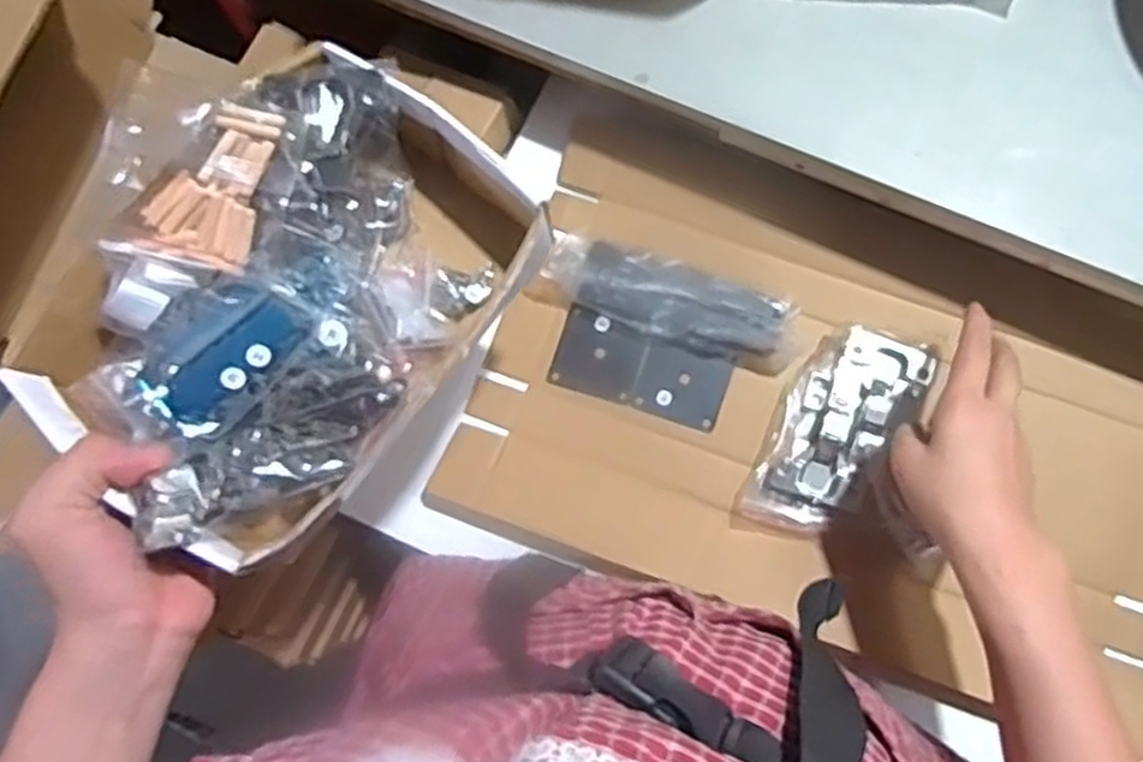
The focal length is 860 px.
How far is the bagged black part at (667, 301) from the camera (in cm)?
61.2
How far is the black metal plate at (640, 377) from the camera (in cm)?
61.7
